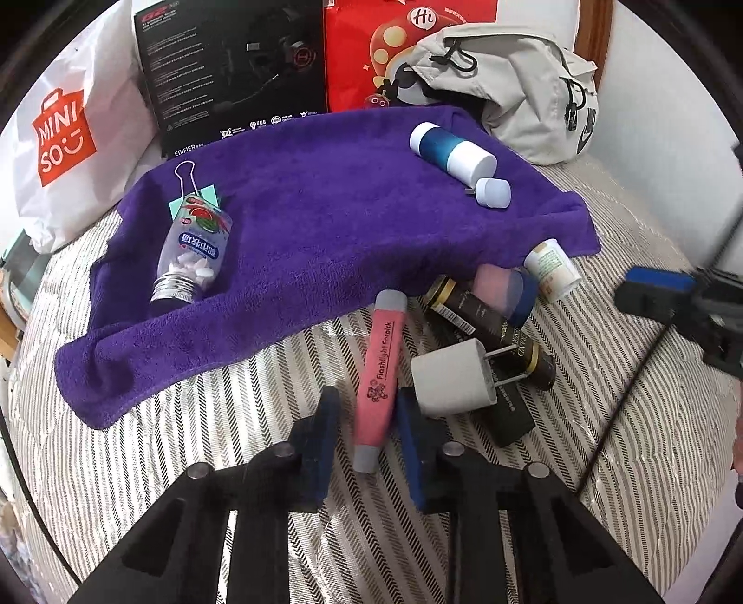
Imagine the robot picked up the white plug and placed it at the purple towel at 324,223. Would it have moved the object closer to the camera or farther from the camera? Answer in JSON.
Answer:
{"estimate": "farther"}
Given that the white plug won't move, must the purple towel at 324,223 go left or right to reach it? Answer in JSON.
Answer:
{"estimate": "right"}
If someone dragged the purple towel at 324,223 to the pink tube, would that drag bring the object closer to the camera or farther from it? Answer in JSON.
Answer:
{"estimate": "closer"}
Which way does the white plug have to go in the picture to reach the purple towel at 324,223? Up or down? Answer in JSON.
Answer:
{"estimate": "up"}
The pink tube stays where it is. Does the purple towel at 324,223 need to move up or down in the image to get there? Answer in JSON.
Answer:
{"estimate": "down"}
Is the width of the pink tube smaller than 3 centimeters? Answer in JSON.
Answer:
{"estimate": true}
